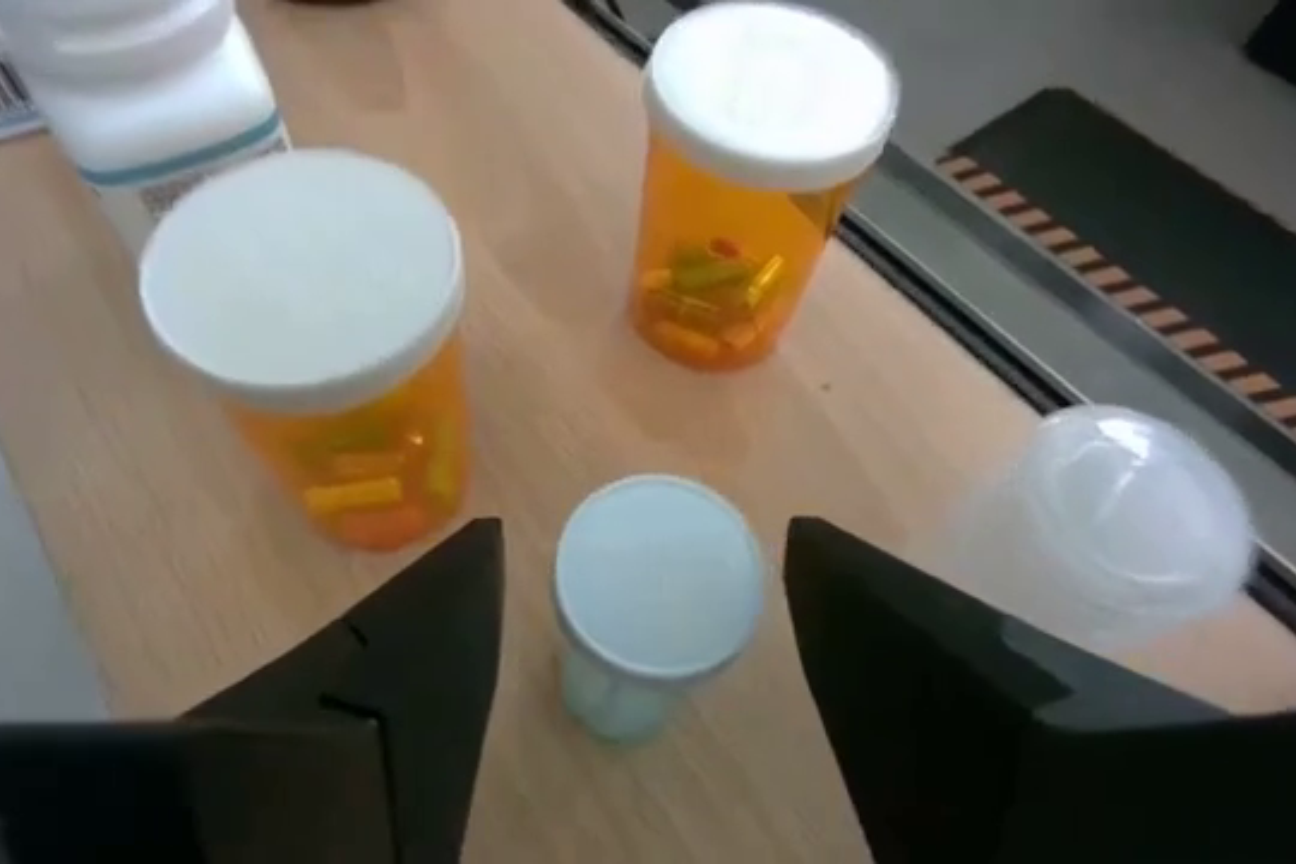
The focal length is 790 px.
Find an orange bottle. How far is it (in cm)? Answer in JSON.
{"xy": [303, 289], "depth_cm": 10.8}
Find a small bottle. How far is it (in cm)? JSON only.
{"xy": [140, 68], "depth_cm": 12.9}
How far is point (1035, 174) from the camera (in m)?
1.946
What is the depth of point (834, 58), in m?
0.141
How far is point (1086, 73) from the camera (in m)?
2.185
